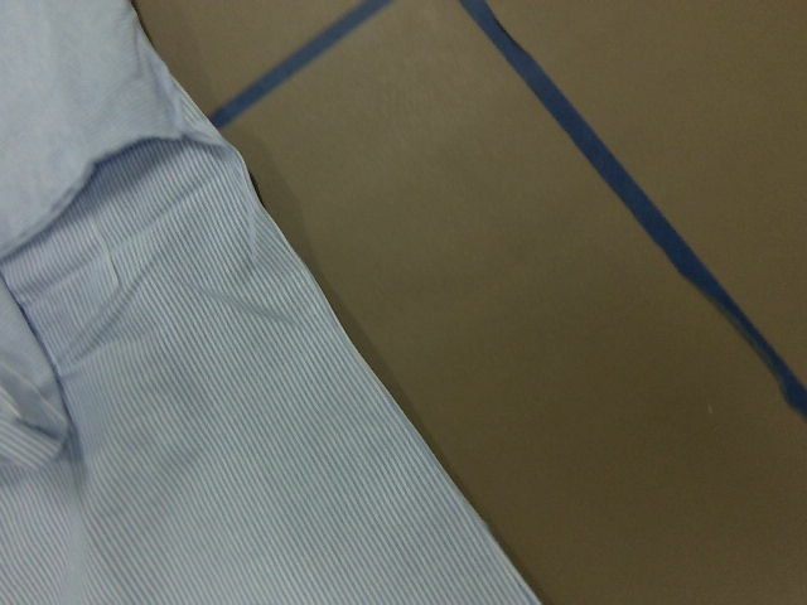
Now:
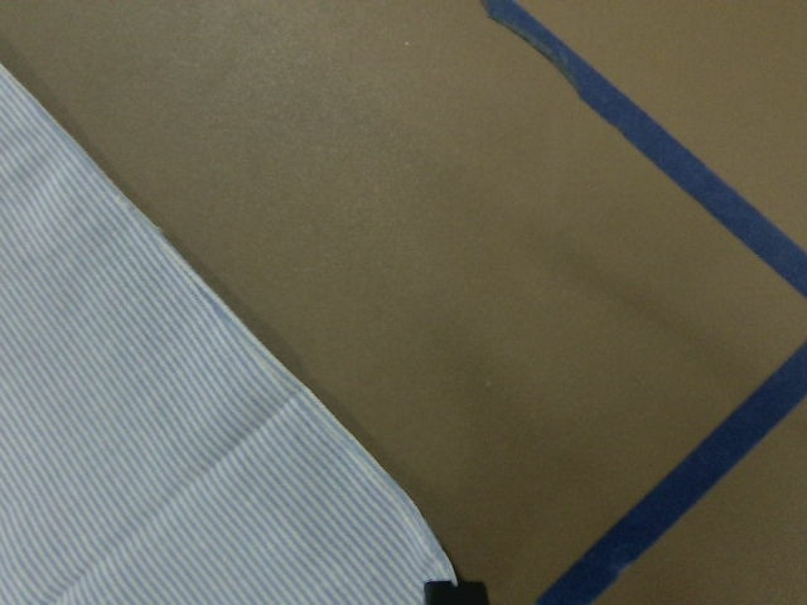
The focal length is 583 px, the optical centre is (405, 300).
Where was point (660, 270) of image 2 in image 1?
out of view
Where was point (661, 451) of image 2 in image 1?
out of view
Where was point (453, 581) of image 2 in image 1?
out of view
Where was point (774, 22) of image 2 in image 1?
out of view
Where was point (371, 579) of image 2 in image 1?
out of view
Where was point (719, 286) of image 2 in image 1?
out of view
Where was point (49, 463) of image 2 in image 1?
out of view
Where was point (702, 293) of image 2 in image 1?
out of view
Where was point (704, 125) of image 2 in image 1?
out of view
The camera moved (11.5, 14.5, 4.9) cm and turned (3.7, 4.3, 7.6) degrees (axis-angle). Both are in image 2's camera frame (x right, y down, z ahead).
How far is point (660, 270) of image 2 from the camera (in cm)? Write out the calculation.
Same point in image 1: out of view, so can't triangulate
Depth by eye ≈ 17.1 cm
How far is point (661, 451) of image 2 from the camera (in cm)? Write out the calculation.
Same point in image 1: out of view, so can't triangulate
Depth by eye ≈ 16.2 cm
